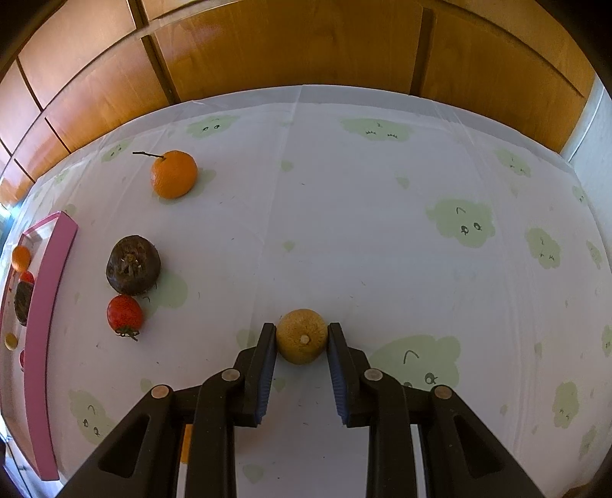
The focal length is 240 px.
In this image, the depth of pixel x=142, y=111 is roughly 0.282 m.
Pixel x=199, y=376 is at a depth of 0.115 m.
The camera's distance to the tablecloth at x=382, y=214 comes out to 0.151 m.
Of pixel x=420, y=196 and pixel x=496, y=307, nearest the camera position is pixel x=496, y=307.
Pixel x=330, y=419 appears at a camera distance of 0.103 m.
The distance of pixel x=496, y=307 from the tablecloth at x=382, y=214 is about 0.105 m.
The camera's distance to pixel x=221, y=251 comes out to 0.148 m.
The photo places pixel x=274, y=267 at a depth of 0.141 m.
